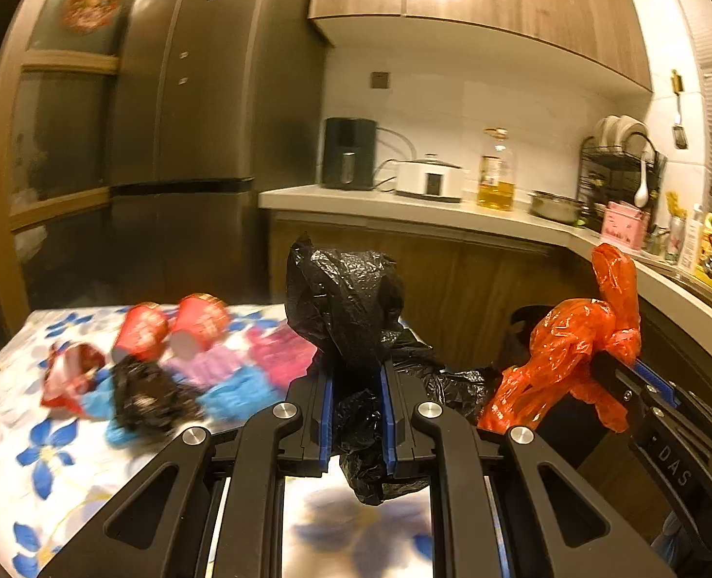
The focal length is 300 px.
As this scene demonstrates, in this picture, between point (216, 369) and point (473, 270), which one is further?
point (473, 270)

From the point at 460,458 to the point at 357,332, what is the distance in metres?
0.050

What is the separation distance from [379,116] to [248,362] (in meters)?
1.300

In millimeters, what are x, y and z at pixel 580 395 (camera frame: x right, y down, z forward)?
(139, 67, 139)

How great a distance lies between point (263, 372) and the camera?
27.3 centimetres

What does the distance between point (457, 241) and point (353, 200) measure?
327 mm

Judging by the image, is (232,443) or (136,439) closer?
(232,443)

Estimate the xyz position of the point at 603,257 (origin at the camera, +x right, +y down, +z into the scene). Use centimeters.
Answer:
(16.4, -2.0, 14.8)

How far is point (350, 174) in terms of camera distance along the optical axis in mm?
1085

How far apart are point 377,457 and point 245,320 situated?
405 mm

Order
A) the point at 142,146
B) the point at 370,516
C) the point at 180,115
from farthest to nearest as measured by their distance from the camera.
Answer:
the point at 142,146 > the point at 180,115 > the point at 370,516

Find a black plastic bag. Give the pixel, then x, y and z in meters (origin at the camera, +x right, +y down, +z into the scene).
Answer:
(349, 313), at (-0.002, 0.008, 0.095)

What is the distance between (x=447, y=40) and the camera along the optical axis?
0.898 m

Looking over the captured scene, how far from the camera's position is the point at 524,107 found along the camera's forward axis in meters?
1.061

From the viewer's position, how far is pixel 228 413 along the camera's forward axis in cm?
23.4

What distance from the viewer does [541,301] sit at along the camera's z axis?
33.46 inches

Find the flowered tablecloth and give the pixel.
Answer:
(28, 430)

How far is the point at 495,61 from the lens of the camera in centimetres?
99.6

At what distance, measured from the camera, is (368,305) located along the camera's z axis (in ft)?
0.318
